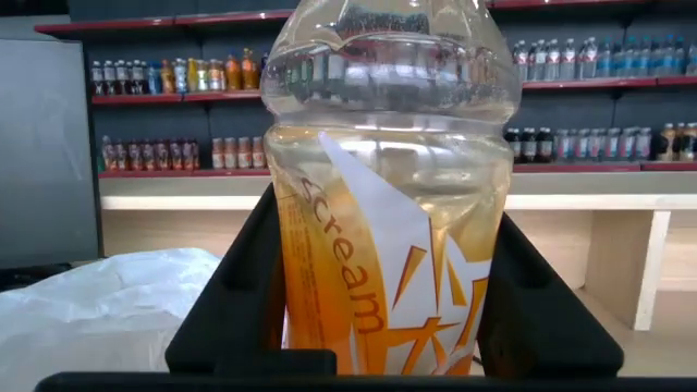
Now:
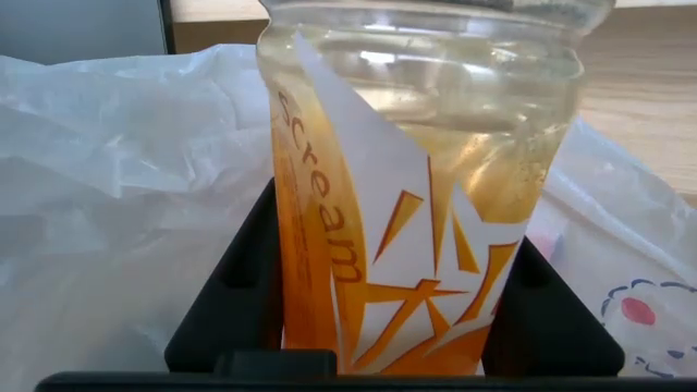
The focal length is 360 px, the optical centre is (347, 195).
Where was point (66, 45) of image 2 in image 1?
[47, 232]
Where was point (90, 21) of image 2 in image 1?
[64, 219]
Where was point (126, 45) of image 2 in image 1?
[83, 230]
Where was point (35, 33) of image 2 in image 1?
[29, 226]
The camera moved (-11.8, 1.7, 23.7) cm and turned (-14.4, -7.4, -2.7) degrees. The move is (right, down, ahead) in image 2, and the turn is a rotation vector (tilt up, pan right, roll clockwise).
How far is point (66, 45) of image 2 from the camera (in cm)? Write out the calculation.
Same point in image 1: (47, 232)
Lens distortion: small
With the camera's turn undone = (47, 232) rotated by (14.4, 7.4, 2.7) degrees = (117, 130)
Disparity in y = 130 − 45 = 85 px
Pixels from centre = 130 − 195 = -65 px
Depth = (focal length × move down − pixels from centre × move ahead) / disparity = (360 × 1.7 − (-65) × 23.7) / 85 = (612 − (-1540.5)) / 85 = 2152.5 / 85 = 25.3 cm
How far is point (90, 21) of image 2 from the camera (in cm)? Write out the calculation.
Same point in image 1: (64, 219)
Lens distortion: small
With the camera's turn undone = (64, 219) rotated by (14.4, 7.4, 2.7) degrees = (130, 118)
Disparity in y = 118 − 21 = 97 px
Pixels from centre = 118 − 195 = -77 px
Depth = (focal length × move down − pixels from centre × move ahead) / disparity = (360 × 1.7 − (-77) × 23.7) / 97 = (612 − (-1824.9)) / 97 = 2436.9 / 97 = 25.1 cm
